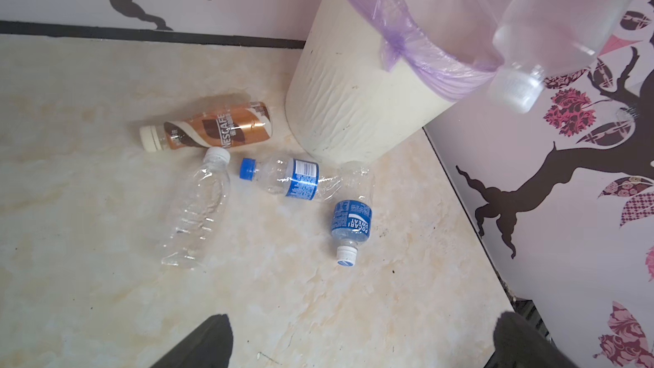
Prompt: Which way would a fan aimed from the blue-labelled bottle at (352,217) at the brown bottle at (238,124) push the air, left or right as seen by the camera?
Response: left

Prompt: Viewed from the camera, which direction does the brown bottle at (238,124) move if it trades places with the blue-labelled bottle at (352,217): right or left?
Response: right

